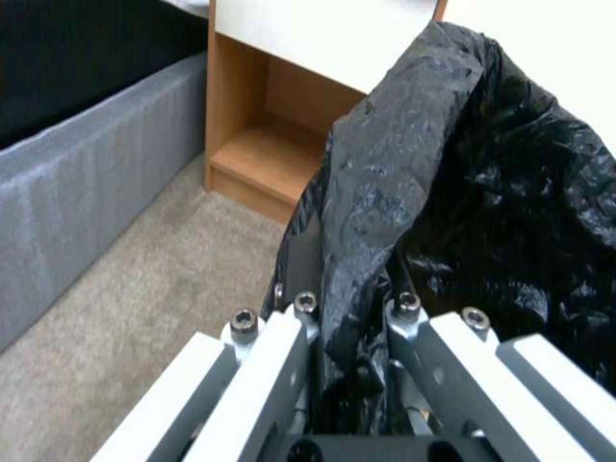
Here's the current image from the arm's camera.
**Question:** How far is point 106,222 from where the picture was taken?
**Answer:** Roughly 21.1 inches from the viewpoint.

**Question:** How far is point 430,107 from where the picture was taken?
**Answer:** Roughly 4.5 inches from the viewpoint.

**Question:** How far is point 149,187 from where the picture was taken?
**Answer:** Roughly 24.9 inches from the viewpoint.

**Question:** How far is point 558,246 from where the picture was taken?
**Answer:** Roughly 7.5 inches from the viewpoint.

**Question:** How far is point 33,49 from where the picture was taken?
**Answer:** Roughly 15.2 inches from the viewpoint.

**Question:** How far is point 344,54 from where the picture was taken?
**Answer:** Roughly 20.6 inches from the viewpoint.

